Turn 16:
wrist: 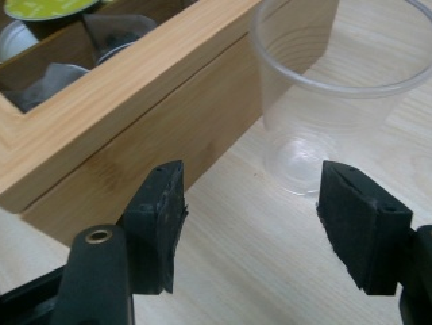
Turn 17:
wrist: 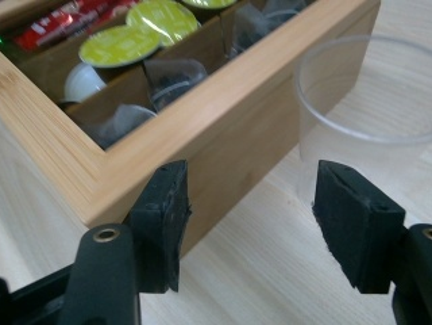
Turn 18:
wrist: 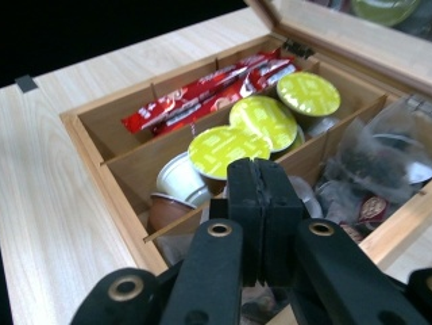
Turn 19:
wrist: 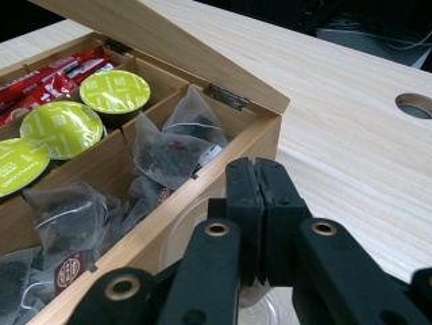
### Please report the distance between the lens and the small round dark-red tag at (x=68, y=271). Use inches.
6.3 in

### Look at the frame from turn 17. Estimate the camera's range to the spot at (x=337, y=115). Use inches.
9.4 in

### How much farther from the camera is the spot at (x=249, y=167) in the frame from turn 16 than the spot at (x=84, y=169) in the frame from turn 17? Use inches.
2.6 in

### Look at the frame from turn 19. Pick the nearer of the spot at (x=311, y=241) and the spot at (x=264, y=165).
the spot at (x=311, y=241)

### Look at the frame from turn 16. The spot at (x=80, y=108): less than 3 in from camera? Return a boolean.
false

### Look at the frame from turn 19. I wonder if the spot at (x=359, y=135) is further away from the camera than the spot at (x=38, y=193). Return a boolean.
true

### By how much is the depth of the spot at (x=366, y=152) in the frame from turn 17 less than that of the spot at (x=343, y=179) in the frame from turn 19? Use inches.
5.7 in

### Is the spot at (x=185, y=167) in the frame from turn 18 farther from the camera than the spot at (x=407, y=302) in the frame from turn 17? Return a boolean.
true

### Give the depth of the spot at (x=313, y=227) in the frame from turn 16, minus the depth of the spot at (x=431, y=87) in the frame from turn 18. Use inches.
-1.2 in

